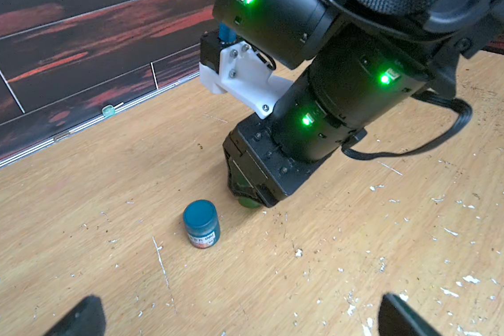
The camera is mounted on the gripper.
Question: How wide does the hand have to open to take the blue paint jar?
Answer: 3.1 centimetres.

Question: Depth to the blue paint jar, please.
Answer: 28.8 centimetres.

